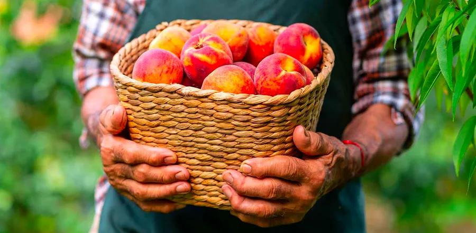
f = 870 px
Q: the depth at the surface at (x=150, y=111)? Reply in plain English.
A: The surface at (x=150, y=111) appears at a camera distance of 111.9 cm.
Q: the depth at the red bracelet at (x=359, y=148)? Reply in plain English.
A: The red bracelet at (x=359, y=148) appears at a camera distance of 131.1 cm.
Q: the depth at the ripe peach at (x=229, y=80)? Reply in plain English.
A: The ripe peach at (x=229, y=80) appears at a camera distance of 109.3 cm.
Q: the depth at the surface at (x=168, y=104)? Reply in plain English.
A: The surface at (x=168, y=104) appears at a camera distance of 109.8 cm.
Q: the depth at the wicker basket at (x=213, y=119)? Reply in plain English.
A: The wicker basket at (x=213, y=119) appears at a camera distance of 109.4 cm.
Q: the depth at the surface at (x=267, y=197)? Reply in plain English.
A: The surface at (x=267, y=197) appears at a camera distance of 112.8 cm.
